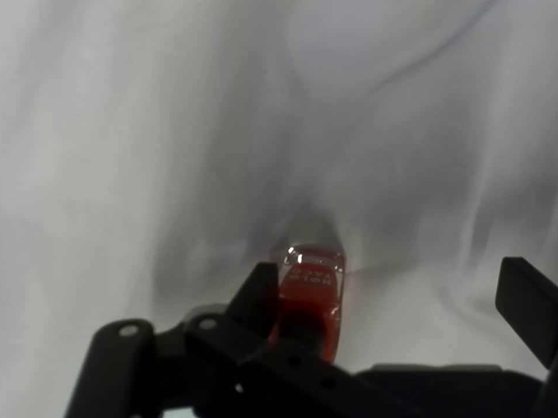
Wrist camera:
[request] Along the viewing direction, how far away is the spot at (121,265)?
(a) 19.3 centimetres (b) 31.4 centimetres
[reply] a
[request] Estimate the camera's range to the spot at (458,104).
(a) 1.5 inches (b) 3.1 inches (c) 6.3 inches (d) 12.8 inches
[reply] c
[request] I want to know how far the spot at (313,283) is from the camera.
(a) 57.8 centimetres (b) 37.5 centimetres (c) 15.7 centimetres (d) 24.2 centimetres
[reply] c
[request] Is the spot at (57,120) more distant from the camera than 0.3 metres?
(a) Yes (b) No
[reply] b
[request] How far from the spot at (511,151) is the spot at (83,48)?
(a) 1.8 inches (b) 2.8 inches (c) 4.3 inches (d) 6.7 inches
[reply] d
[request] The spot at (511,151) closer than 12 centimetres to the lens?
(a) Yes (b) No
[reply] b
